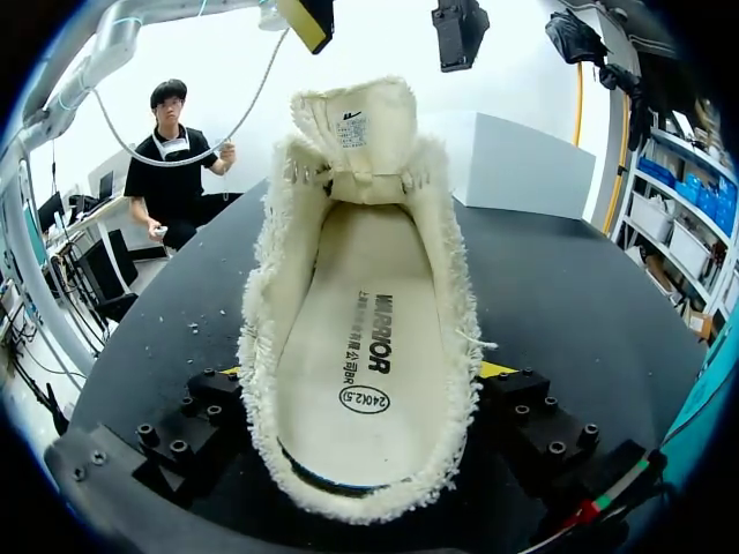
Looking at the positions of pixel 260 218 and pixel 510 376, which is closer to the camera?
pixel 510 376

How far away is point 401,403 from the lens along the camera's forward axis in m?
0.08

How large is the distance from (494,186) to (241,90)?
1.59 metres

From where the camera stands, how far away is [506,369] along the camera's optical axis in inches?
3.16

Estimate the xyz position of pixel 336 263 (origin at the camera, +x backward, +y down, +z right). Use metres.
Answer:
(-0.147, -0.006, -0.021)

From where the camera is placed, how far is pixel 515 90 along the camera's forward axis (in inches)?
38.67

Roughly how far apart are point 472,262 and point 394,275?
10.2 centimetres

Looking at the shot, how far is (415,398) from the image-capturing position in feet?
0.26

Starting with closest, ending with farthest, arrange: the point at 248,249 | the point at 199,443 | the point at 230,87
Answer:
the point at 199,443 < the point at 248,249 < the point at 230,87

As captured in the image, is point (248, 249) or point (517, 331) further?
point (248, 249)

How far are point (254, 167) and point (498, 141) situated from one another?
1519 millimetres

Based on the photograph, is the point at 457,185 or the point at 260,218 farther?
the point at 457,185

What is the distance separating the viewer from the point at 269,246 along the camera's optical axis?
0.08m

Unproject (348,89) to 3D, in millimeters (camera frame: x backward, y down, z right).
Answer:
(-119, -114, -14)

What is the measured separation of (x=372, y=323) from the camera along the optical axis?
0.373ft

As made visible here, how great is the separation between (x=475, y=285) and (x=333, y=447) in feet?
0.52

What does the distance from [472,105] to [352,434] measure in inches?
60.77

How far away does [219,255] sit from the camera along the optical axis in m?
0.21

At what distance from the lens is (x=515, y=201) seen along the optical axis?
1.077 ft

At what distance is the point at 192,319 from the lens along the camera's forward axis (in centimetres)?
13.9

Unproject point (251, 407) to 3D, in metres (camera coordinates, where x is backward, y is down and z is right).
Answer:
(-0.057, 0.039, -0.035)

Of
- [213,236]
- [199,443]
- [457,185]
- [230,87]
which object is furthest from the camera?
[230,87]

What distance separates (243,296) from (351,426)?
132 millimetres
